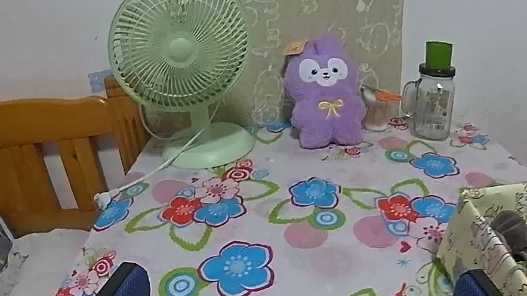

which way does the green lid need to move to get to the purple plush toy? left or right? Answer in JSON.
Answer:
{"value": "left"}
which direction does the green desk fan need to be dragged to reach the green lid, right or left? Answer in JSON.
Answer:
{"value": "right"}
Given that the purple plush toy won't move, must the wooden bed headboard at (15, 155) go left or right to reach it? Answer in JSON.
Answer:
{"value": "right"}
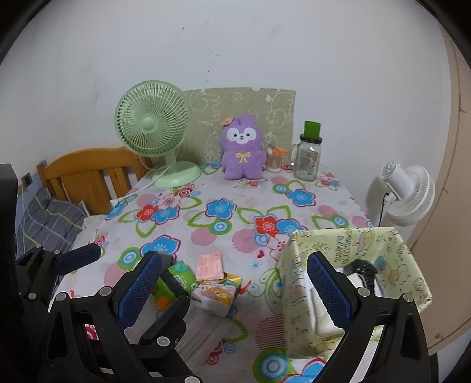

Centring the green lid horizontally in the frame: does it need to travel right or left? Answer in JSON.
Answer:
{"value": "left"}
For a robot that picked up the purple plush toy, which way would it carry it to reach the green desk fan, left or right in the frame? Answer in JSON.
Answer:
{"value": "left"}
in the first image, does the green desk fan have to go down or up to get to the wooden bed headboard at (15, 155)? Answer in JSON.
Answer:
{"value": "down"}
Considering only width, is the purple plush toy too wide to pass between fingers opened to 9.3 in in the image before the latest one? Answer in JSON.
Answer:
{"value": false}
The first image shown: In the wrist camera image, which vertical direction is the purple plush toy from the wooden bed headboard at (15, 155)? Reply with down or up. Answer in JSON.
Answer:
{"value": "up"}
